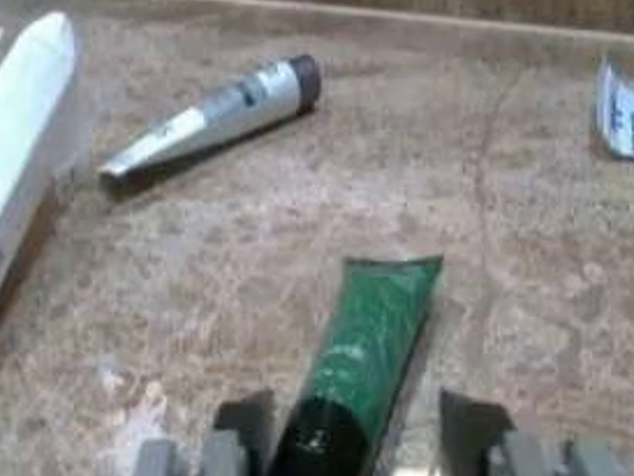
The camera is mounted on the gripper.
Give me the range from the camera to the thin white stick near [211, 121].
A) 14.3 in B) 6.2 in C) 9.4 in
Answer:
A)
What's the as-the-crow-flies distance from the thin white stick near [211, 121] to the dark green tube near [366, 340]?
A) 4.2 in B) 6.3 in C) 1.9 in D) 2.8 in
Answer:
B)
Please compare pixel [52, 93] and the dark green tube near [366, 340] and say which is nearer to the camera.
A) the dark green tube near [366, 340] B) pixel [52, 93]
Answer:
A)
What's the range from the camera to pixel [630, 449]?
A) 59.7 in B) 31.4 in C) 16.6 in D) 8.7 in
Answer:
D)
